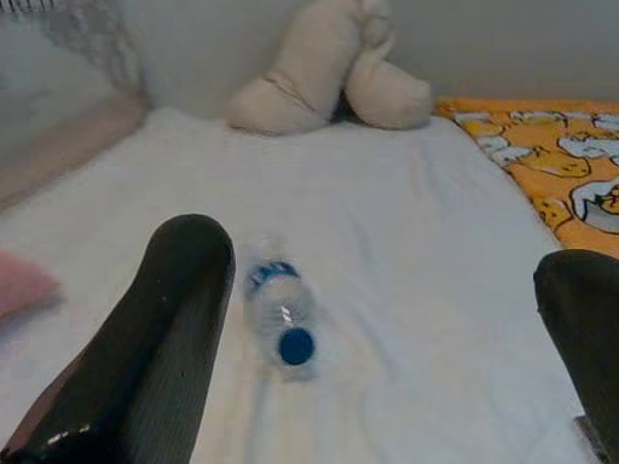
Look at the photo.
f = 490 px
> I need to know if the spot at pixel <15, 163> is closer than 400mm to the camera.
no
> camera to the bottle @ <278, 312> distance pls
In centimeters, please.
41.6
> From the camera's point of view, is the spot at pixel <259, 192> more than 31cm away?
yes
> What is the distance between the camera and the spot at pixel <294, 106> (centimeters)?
108.0
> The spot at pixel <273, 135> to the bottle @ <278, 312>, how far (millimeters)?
708
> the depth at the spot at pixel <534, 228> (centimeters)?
63.5
